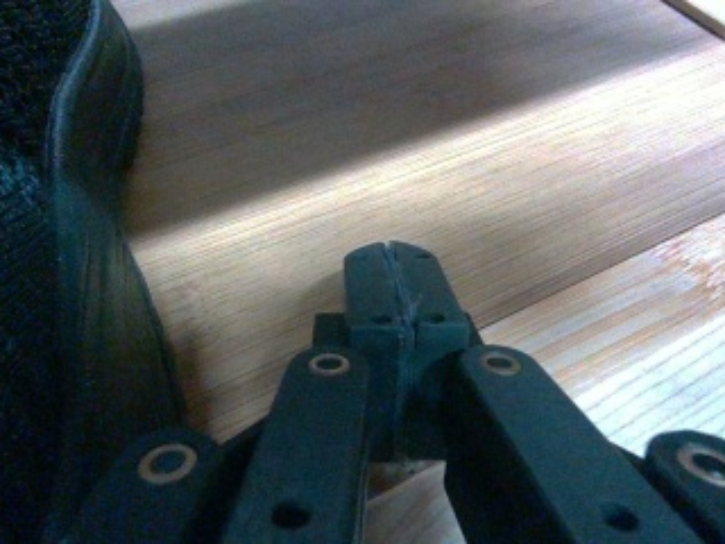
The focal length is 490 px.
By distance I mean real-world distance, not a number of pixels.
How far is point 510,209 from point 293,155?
0.063 metres

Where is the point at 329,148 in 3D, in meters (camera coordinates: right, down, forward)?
(-0.010, -0.036, 0.145)

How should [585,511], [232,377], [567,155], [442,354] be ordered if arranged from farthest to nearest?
[567,155], [232,377], [442,354], [585,511]

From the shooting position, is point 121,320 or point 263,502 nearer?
point 263,502

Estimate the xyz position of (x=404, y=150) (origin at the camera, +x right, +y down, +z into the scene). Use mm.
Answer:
(12, -36, 146)

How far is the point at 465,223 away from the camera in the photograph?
5.21 inches

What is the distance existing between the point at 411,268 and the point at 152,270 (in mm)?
68

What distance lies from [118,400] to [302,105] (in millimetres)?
110

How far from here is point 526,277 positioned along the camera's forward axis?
0.124m

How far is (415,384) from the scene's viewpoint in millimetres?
80

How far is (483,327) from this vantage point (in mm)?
117

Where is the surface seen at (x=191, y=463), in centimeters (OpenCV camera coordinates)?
(-2.0, 2.2, 5.5)

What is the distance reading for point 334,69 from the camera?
165 millimetres

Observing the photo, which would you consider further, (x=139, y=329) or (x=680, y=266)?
(x=680, y=266)

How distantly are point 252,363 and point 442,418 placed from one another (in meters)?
0.048

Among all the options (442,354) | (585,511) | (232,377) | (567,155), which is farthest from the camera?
(567,155)

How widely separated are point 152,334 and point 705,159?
160 millimetres

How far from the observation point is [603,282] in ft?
0.411

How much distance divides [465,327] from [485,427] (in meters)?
0.018

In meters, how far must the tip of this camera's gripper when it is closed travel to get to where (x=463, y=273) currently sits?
0.024

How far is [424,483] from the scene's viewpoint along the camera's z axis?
0.089 meters

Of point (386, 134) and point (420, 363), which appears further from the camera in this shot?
point (386, 134)

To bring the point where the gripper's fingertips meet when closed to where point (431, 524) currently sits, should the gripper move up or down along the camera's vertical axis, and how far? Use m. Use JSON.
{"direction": "down", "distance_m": 0.041}

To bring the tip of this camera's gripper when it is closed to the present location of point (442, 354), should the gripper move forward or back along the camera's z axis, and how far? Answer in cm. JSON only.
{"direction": "back", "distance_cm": 3.6}

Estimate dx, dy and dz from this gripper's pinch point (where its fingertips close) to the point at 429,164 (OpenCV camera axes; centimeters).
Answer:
(1.5, -3.9, 2.9)

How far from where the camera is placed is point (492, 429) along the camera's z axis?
0.202ft

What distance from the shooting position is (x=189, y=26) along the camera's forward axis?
0.574 feet
